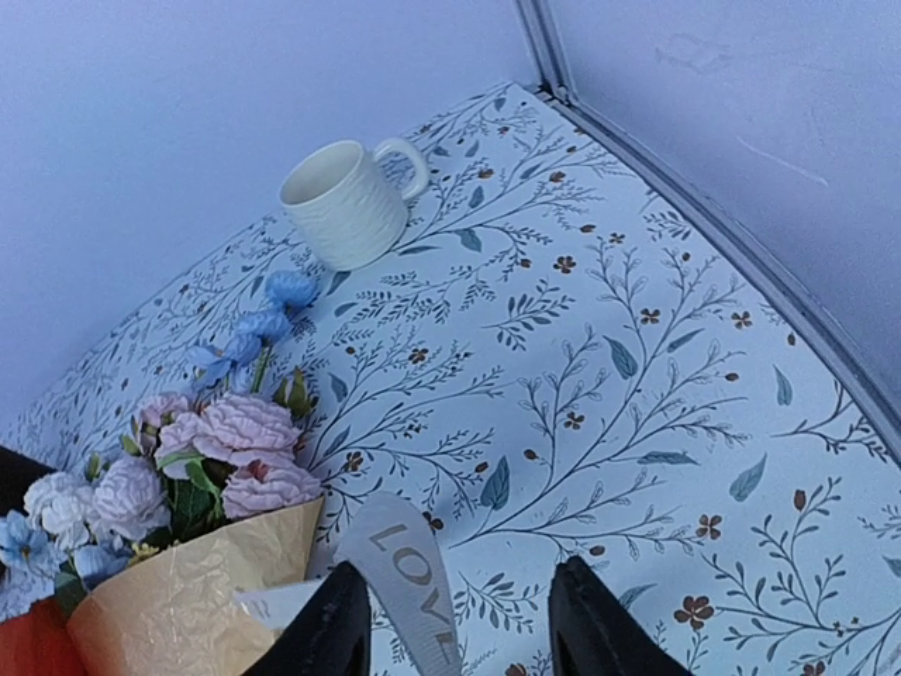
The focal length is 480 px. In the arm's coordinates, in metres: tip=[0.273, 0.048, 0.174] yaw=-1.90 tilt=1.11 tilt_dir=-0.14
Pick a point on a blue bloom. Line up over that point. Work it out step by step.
Blue bloom: pixel (292, 289)
Where the gripper would land: (574, 606)
Error right in the image ≈ -0.199 m
Error up in the image ≈ 0.260 m
Image right, in the arm's axes = (cos(yaw), sin(yaw)) = (cos(-1.90), sin(-1.90)) = (-0.323, -0.946)
Image up, in the arm's axes = (-sin(yaw), cos(yaw)) = (0.946, -0.323)
Move = error right * image right + error up * image up = -0.199 * (-0.323, -0.946) + 0.260 * (0.946, -0.323) = (0.310, 0.104) m
New position = tip + move = (0.273, 0.048) + (0.310, 0.104) = (0.583, 0.152) m
Distance to move = sqrt(0.310^2 + 0.104^2) = 0.327 m
Lined up before the move (within 0.02 m)? 0.327 >= 0.02, so no
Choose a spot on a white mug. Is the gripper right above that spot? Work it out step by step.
White mug: pixel (335, 196)
Where the gripper would land: (574, 606)
Error right in the image ≈ -0.131 m
Error up in the image ≈ 0.299 m
Image right, in the arm's axes = (cos(yaw), sin(yaw)) = (cos(-1.90), sin(-1.90)) = (-0.323, -0.946)
Image up, in the arm's axes = (-sin(yaw), cos(yaw)) = (0.946, -0.323)
Move = error right * image right + error up * image up = -0.131 * (-0.323, -0.946) + 0.299 * (0.946, -0.323) = (0.325, 0.027) m
New position = tip + move = (0.273, 0.048) + (0.325, 0.027) = (0.598, 0.075) m
Distance to move = sqrt(0.325^2 + 0.027^2) = 0.326 m
Lined up (within 0.02 m)? 0.326 >= 0.02, so no
